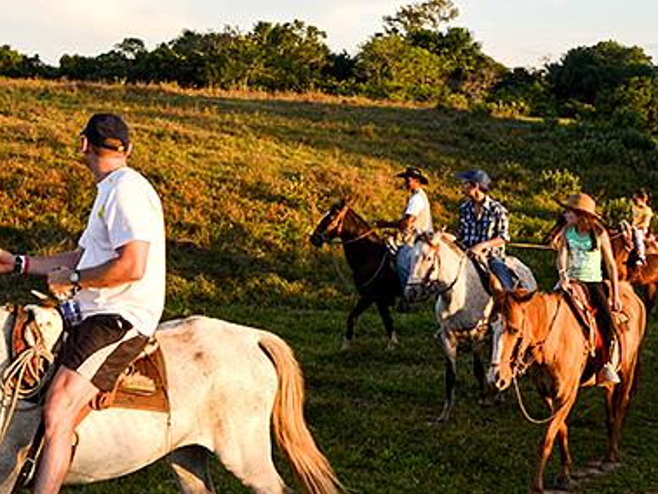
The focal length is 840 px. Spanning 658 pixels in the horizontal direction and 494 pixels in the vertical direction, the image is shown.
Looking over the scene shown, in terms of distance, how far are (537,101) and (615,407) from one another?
52472 millimetres

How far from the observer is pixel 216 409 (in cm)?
521

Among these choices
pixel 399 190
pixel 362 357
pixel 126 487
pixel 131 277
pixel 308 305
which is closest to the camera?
pixel 131 277

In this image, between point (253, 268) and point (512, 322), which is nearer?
point (512, 322)

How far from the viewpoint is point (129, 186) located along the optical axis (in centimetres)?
446

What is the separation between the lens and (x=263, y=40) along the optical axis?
188 feet

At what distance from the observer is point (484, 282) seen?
10457 mm

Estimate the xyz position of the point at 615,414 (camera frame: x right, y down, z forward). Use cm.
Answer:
(312, 183, 915)

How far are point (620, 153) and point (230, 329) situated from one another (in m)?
28.2

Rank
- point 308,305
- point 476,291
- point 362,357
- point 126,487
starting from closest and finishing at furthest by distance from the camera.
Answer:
point 126,487
point 476,291
point 362,357
point 308,305

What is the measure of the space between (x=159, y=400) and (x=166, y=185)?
50.6 feet

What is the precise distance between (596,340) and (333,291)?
8.63 meters

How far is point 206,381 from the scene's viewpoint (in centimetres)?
517

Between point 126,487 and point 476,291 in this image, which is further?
point 476,291

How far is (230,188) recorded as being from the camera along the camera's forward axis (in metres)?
20.5

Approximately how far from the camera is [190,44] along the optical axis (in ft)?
204

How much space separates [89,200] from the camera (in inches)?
719

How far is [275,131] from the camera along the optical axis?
27.3m

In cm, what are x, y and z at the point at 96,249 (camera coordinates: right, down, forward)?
(-126, 1, 457)

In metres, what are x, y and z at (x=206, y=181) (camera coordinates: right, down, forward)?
(-3.03, -1.61, 20.67)

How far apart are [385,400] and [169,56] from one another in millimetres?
50677

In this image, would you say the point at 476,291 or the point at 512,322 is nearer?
the point at 512,322

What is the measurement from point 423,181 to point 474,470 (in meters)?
5.08
